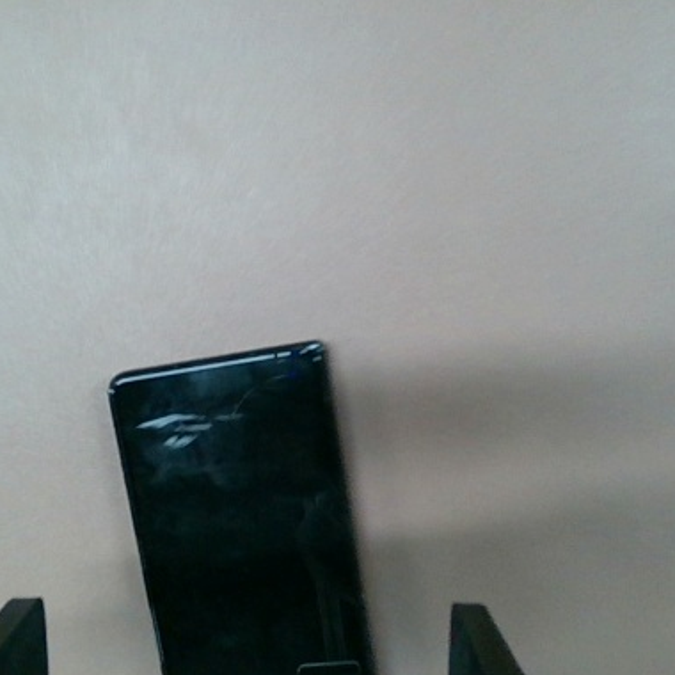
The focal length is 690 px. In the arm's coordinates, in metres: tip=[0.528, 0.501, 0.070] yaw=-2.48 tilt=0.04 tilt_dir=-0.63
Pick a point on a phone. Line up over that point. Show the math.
Phone: at (253, 563)
Where the gripper would land: (267, 531)
Offset right in the picture ≈ -0.006 m
Offset up in the picture ≈ -0.012 m
Picture right, in the arm's axes = (cos(yaw), sin(yaw)) = (cos(-2.48), sin(-2.48)) = (-0.789, -0.614)
Picture up, in the arm's axes = (-sin(yaw), cos(yaw)) = (0.614, -0.789)
Move = offset right * picture right + offset up * picture up = -0.006 * (-0.789, -0.614) + (-0.012) * (0.614, -0.789) = (-0.003, 0.013) m
Goal = tip + move = (0.528, 0.501) + (-0.003, 0.013) = (0.525, 0.514) m
Distance to move = sqrt((-0.003)^2 + 0.013^2) = 0.013 m
Already lined up (within 0.02 m)? 0.013 < 0.02, so yes
